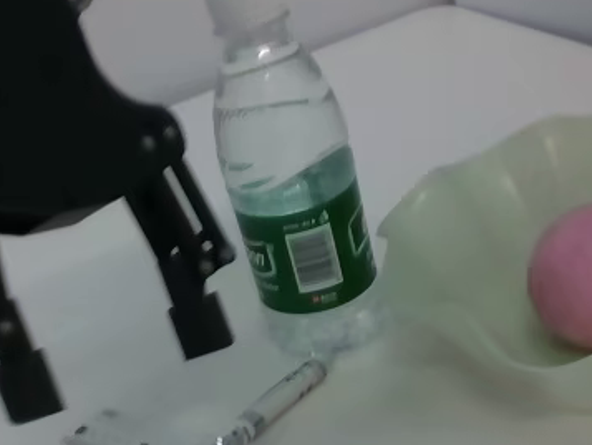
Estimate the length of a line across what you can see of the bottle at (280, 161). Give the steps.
Physical span ≈ 5.7 cm
Edge pixels: (222, 176), (348, 144)
Apparent span = √((348 − 222)² + (176 − 144)²) = 130 px
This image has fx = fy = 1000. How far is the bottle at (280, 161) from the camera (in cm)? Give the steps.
Depth = focal length × physical span ÷ apparent span = 1000 × 5.7 ÷ 130 = 43.8 cm
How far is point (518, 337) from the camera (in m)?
0.451
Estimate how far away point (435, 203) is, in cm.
48.6
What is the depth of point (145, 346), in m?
0.538
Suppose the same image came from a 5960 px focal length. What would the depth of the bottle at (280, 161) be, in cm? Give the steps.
Depth = focal length × physical span ÷ apparent span = 5960 × 5.7 ÷ 130 = 261.3 cm
